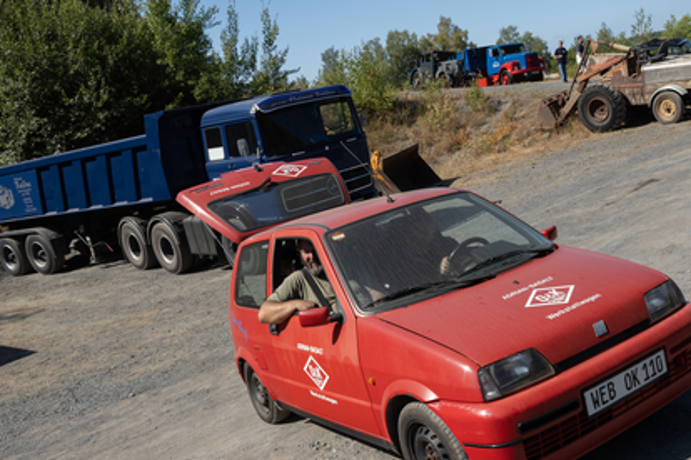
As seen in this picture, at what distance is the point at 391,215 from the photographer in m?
4.69

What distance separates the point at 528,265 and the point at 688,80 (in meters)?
15.4

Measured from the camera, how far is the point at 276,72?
29.6 meters

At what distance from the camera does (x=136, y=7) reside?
27491mm

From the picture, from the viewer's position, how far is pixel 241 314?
555cm

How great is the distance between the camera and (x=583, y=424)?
3.39 m

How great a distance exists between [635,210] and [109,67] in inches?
738

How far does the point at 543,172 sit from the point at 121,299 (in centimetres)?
951

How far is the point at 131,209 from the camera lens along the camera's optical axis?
1554 cm

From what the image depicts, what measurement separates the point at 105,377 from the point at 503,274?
19.3 ft

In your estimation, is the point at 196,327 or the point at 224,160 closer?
the point at 196,327

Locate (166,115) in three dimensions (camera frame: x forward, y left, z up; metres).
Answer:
(14.34, 3.41, 2.18)

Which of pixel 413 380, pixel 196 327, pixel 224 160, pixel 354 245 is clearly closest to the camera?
pixel 413 380

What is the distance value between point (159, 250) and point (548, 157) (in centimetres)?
992

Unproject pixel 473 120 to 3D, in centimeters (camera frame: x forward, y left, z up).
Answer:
(2520, -451, 385)

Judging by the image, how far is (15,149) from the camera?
75.3 ft

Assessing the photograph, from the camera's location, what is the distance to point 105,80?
23.9 meters

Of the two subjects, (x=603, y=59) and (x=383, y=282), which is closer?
(x=383, y=282)

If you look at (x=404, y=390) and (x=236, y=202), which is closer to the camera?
(x=404, y=390)

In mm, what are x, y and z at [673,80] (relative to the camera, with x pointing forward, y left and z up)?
(17591, -8258, 3774)

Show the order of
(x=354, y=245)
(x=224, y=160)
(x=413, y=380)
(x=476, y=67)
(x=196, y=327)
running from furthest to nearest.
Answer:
1. (x=476, y=67)
2. (x=224, y=160)
3. (x=196, y=327)
4. (x=354, y=245)
5. (x=413, y=380)

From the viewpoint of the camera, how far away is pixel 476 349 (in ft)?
11.2

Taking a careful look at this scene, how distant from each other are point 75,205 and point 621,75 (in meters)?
13.7
